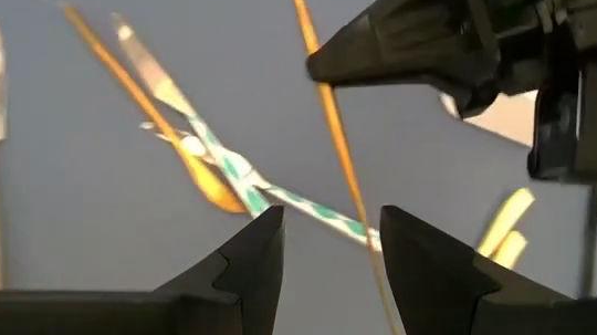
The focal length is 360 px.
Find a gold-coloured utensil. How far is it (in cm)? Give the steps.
Position in the image: (215, 190)
Endpoints: (65, 15), (235, 213)
Apparent size = √((235 − 65)² + (213 − 15)²) = 261 px
True size ≈ 20.6 cm
Distance from the camera = focal length × true size ÷ apparent size = 360 × 20.6 ÷ 261 = 28.4 cm
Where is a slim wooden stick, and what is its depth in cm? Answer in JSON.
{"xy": [333, 116], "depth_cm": 34.9}
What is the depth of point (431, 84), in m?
0.167
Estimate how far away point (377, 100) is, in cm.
37.7
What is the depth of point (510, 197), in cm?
40.3
